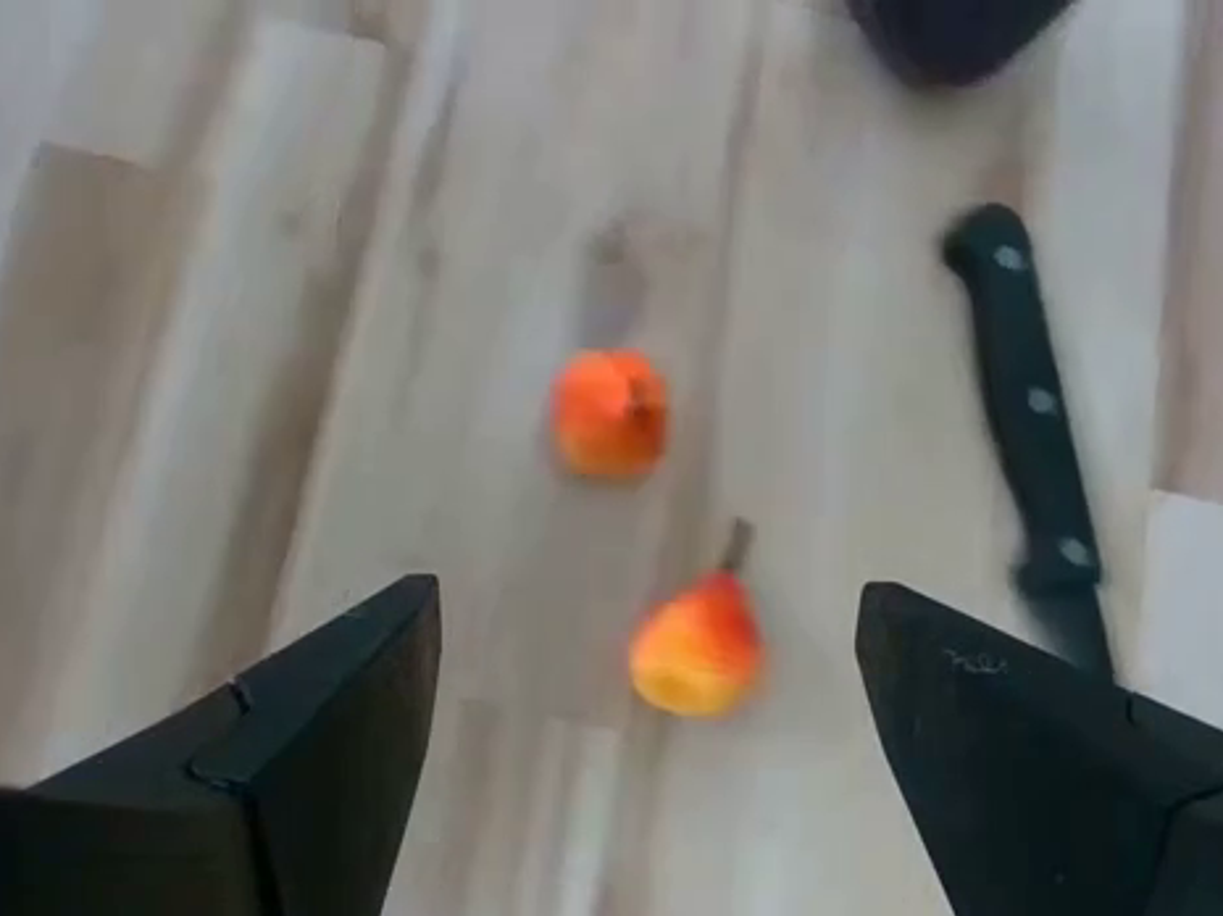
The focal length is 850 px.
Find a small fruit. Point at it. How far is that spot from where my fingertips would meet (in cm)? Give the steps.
Where the fingertips would meet: at (651, 629), depth ≈ 11.0 cm
Small fruit: at (698, 654), depth ≈ 18.9 cm
Forward = object depth - fingertip depth = 18.9 - 11.0 = 7.9 cm
Right of the fingertips ≈ 1.8 cm
Down from the fingertips ≈ 1.9 cm
Distance = √(forward² + right² + down²) = √(7.9² + 1.8² + 1.9²) = 8.3 cm
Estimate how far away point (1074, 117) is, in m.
0.251
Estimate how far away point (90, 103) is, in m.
0.222
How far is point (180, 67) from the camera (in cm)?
22.6
